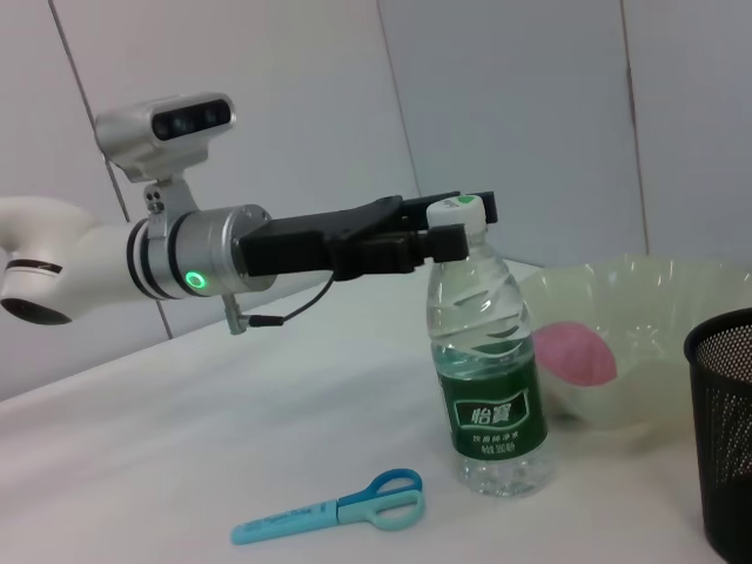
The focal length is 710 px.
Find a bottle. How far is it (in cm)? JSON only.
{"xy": [478, 326], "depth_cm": 39.2}
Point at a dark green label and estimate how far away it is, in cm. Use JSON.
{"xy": [497, 420], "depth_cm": 40.1}
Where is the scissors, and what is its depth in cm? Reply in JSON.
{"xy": [361, 505], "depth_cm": 43.3}
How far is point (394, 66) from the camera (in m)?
0.923
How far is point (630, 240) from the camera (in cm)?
65.7
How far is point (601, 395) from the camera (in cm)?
42.7
